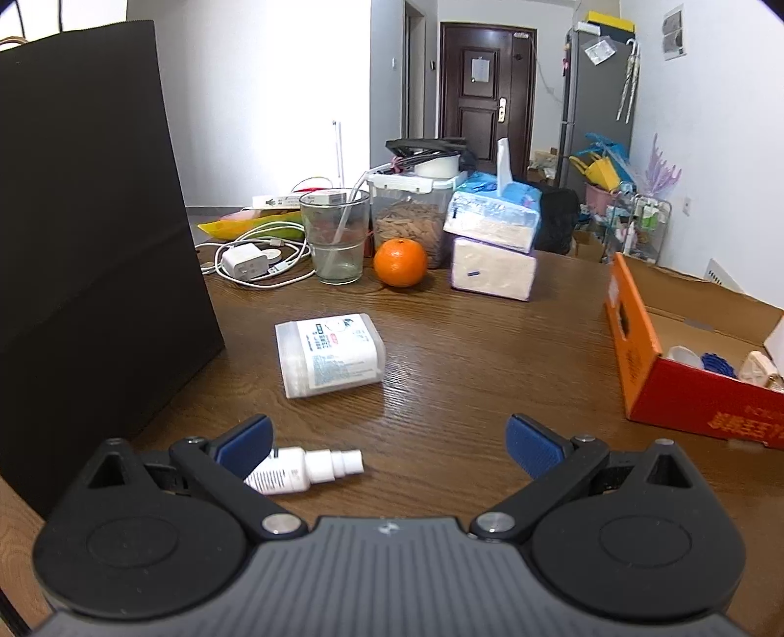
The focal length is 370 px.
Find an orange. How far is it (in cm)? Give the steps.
Location: (401, 259)
Opposite edges: (373, 262), (427, 262)
Apparent span = 427 - 373 = 54 px
True span ≈ 6.3 cm
Depth = focal length * true span / apparent span = 370 * 6.3 / 54 = 43.2 cm
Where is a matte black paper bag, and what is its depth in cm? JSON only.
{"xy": [107, 317], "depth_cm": 20.8}
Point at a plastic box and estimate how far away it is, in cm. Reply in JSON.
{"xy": [406, 204], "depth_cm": 44.7}
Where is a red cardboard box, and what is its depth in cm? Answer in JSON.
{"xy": [657, 308], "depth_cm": 40.0}
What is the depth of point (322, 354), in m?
0.273
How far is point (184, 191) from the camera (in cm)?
316.0
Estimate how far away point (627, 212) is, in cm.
167.2
